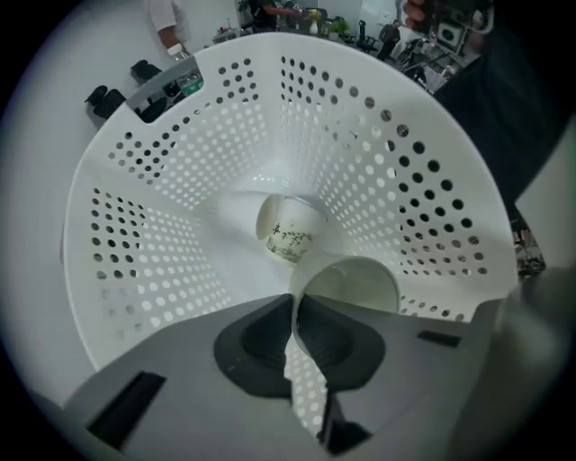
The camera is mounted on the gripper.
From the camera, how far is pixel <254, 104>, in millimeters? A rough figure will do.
around 160 millimetres
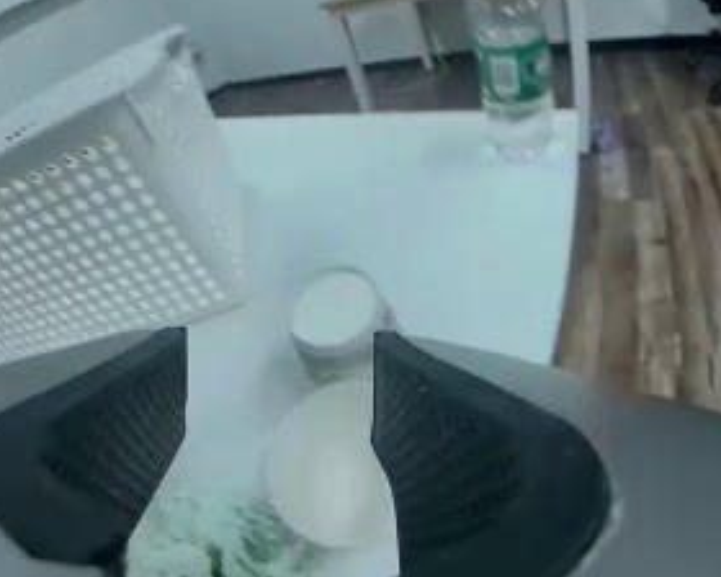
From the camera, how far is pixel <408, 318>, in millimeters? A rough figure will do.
around 304 millimetres
